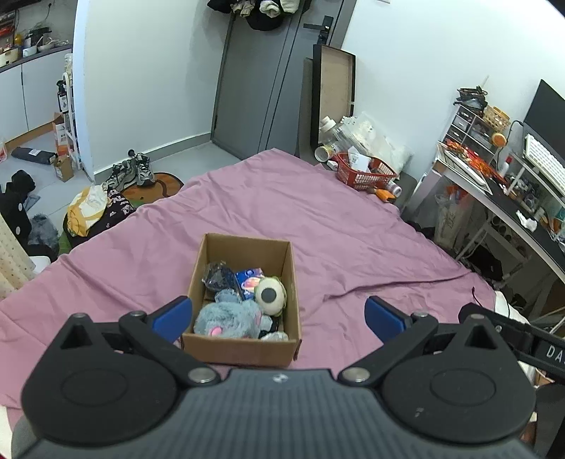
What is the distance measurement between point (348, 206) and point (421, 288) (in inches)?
12.06

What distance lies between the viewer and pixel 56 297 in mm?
342

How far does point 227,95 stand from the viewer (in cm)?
152.0

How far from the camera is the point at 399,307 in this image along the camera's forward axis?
495 millimetres

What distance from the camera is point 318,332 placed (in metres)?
0.423

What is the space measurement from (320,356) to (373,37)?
123.3 cm

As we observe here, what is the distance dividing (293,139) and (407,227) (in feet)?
3.018

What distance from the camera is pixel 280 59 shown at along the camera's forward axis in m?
1.193

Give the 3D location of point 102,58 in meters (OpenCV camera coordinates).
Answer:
(-0.830, -0.833, 0.806)

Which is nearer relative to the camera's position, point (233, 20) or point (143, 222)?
point (143, 222)

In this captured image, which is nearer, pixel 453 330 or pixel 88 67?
pixel 453 330

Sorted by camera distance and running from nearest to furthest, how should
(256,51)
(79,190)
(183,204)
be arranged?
(183,204) → (79,190) → (256,51)

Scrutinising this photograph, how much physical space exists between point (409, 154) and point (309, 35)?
0.764m

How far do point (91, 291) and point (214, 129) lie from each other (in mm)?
1607

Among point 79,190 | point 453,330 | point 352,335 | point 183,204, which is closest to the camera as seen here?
point 453,330

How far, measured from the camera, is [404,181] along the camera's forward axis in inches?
40.71

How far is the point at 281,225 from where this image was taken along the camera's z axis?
612mm

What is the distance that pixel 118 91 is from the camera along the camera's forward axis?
3.276ft

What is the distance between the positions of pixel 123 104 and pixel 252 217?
1.089 metres

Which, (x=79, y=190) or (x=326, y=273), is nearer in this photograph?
(x=326, y=273)

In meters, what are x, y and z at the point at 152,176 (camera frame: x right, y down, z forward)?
(-0.682, -0.322, 1.277)

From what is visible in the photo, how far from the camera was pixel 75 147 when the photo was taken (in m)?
1.161

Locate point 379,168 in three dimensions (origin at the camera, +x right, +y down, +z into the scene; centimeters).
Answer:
(37.6, -25.0, 91.1)
